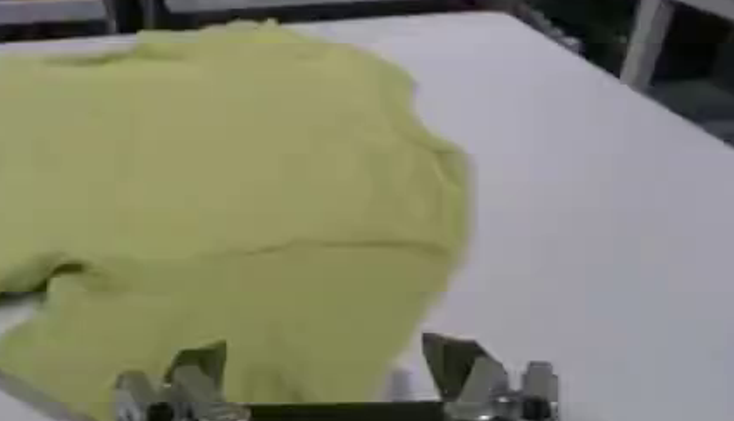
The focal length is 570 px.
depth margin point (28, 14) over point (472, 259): 0.699 metres
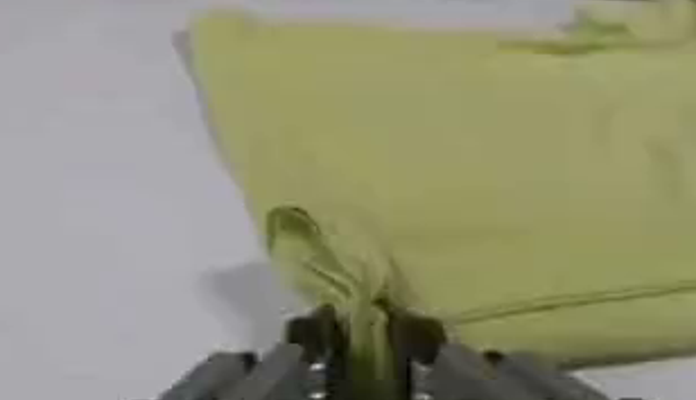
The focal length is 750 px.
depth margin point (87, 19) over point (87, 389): 0.237 metres
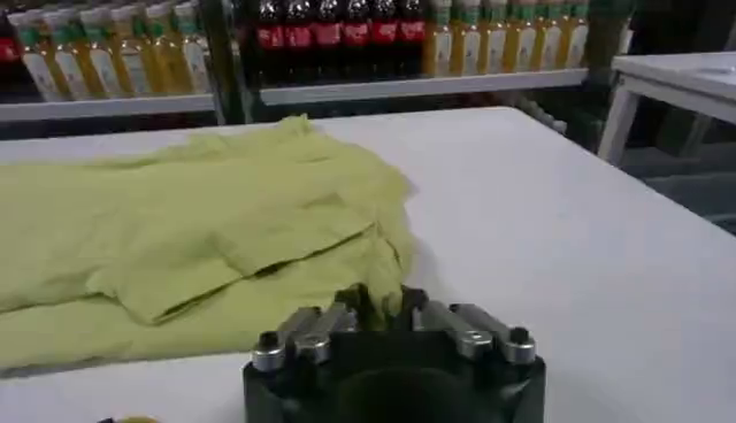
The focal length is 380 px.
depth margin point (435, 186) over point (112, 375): 0.172 metres
